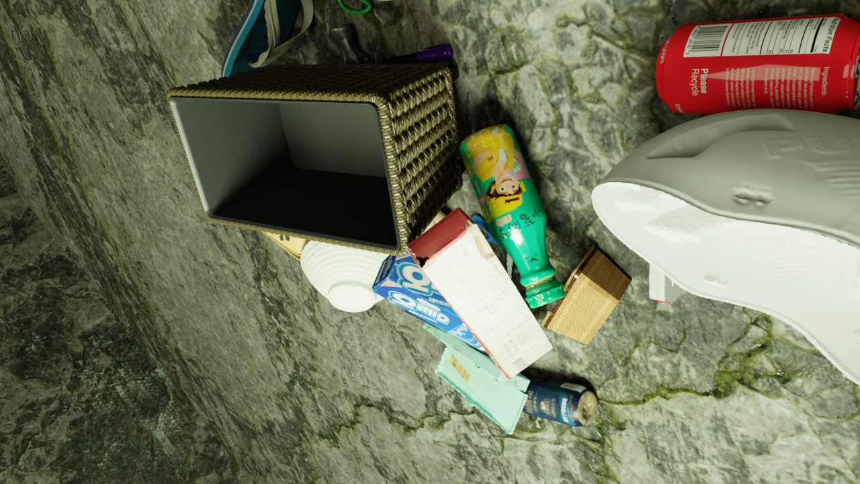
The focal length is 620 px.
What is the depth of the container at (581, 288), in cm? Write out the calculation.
Edges: (613, 260), (560, 334)
Actual span across the view ≈ 10.9 cm
Span in pixels = √((613 − 560)² + (334 − 260)²) = 91 px
Depth = focal length × actual span ÷ span in pixels = 620 × 10.9 ÷ 91 = 74.3 cm
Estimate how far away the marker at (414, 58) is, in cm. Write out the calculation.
Edges: (381, 61), (453, 51)
Actual span across the view ≈ 9.2 cm
Span in pixels = √((453 − 381)² + (61 − 51)²) = 73 px
Depth = focal length × actual span ÷ span in pixels = 620 × 9.2 ÷ 73 = 78.1 cm
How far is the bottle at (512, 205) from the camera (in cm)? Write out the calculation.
Edges: (482, 129), (551, 302)
Actual span across the view ≈ 21.6 cm
Span in pixels = √((551 − 482)² + (302 − 129)²) = 186 px
Depth = focal length × actual span ÷ span in pixels = 620 × 21.6 ÷ 186 = 72.0 cm
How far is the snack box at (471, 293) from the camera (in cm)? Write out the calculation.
Edges: (431, 225), (530, 365)
Actual span across the view ≈ 20.0 cm
Span in pixels = √((530 − 431)² + (365 − 225)²) = 171 px
Depth = focal length × actual span ÷ span in pixels = 620 × 20.0 ÷ 171 = 72.5 cm
